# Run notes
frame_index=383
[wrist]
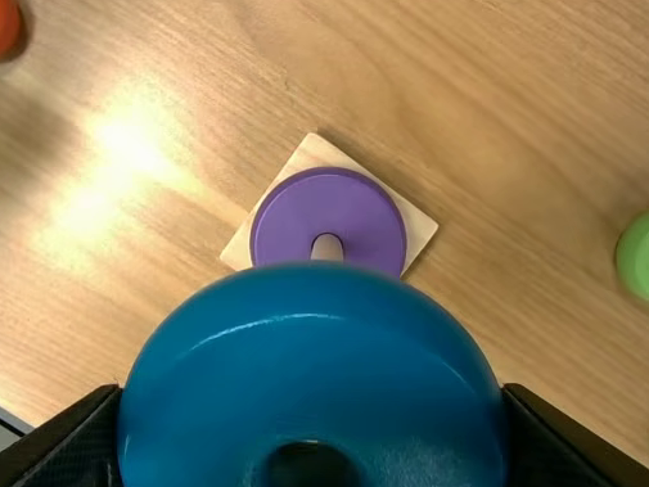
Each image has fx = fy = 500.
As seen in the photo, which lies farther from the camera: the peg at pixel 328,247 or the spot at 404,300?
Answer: The peg at pixel 328,247.
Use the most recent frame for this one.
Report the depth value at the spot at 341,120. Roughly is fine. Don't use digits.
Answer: Two hundred seventy millimetres.
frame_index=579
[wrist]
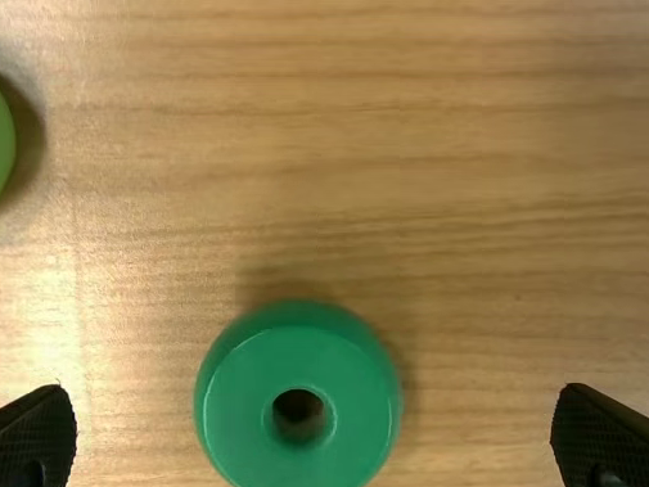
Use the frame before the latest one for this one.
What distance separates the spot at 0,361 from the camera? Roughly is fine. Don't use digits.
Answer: Two hundred ninety-four millimetres.
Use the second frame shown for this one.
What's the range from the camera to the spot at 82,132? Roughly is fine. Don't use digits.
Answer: One hundred forty-three millimetres.
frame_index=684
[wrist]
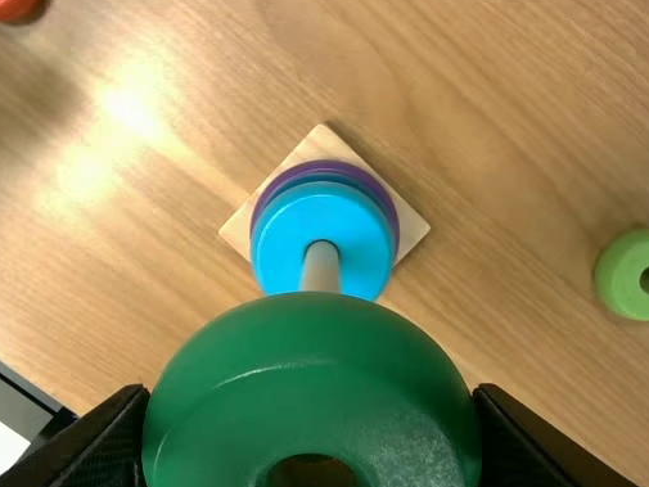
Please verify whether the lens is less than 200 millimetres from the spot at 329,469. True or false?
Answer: True.
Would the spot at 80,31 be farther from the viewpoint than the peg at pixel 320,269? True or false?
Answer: True.
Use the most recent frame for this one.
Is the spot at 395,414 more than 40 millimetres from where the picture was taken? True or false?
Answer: True.
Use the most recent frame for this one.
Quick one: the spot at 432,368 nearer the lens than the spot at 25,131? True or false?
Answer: True.
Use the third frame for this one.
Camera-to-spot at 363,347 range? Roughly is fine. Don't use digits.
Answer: Seventy-seven millimetres.
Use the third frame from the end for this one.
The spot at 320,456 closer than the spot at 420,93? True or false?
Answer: True.
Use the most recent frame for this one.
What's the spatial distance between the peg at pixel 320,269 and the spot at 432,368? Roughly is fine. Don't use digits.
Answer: One hundred one millimetres.
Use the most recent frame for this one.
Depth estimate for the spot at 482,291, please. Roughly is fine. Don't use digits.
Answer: Three hundred three millimetres.
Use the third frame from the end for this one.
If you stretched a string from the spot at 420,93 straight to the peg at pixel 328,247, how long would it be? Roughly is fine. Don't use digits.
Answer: One hundred nine millimetres.
